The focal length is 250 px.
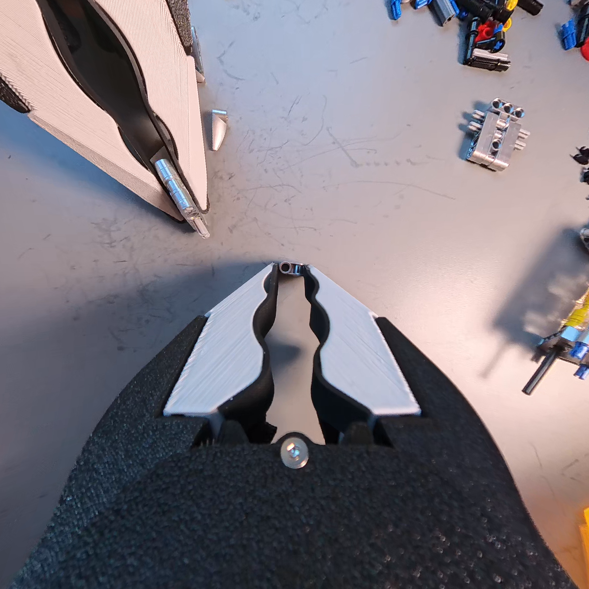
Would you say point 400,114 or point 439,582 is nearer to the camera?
point 439,582

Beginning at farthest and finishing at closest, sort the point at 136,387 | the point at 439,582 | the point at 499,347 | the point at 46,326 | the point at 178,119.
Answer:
the point at 499,347
the point at 46,326
the point at 178,119
the point at 136,387
the point at 439,582

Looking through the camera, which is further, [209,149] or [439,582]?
[209,149]

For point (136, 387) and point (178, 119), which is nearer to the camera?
point (136, 387)

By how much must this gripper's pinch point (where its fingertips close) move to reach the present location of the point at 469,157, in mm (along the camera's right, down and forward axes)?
(113, -74, 7)

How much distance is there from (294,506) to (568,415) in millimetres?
232

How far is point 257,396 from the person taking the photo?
0.07 metres

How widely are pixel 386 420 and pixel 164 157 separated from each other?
0.14m

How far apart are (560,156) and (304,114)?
0.581 ft

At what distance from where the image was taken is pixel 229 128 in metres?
0.15

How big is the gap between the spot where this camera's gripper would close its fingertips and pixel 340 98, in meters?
0.11

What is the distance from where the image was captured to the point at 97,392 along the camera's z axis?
5.79 inches

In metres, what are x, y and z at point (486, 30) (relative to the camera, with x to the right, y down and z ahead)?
(0.125, -0.172, 0.161)

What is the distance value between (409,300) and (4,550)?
28.3 centimetres

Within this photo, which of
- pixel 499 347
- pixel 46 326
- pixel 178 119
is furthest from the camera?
pixel 499 347

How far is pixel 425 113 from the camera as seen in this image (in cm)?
16.1

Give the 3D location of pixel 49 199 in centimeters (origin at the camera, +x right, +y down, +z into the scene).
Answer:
(-14.3, -5.6, 14.4)

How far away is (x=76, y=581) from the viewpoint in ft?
0.12

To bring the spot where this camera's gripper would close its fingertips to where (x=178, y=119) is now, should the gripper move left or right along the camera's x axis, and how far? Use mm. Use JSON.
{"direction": "left", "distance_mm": 51}

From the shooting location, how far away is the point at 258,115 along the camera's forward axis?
15.3cm

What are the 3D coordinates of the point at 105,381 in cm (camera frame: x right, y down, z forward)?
(-11.3, 5.2, 14.7)

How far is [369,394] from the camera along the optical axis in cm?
6.8

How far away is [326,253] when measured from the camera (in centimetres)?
15.8

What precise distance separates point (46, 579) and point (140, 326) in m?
0.12

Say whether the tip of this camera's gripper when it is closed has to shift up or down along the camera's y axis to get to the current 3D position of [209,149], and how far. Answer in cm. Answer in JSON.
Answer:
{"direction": "up", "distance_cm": 7.4}

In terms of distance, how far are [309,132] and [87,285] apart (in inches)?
6.48

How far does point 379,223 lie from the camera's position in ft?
0.53
